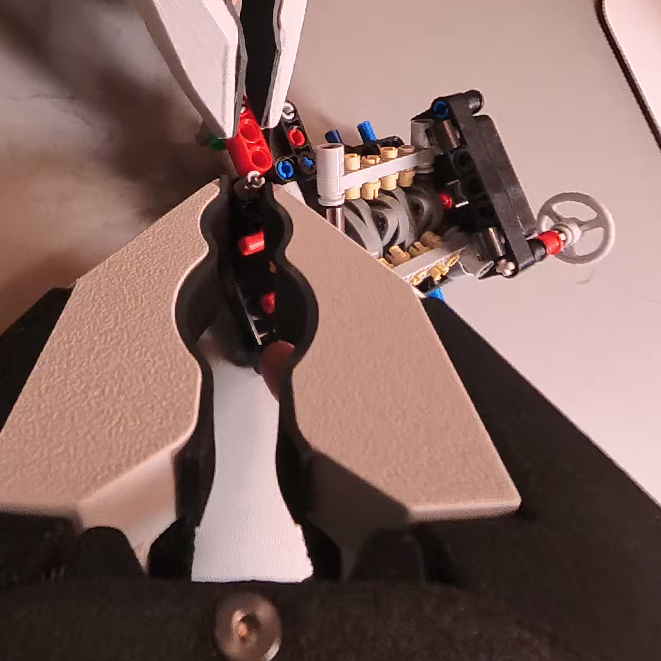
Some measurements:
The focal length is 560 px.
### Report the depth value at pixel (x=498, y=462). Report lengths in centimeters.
7.5 cm

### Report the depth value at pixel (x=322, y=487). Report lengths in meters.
0.076 m

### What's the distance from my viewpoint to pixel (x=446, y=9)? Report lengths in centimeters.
25.5 cm

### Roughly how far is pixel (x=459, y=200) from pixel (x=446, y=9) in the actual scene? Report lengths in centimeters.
14.2 cm

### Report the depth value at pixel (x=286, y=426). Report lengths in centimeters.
7.7 cm

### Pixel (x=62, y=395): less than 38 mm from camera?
no

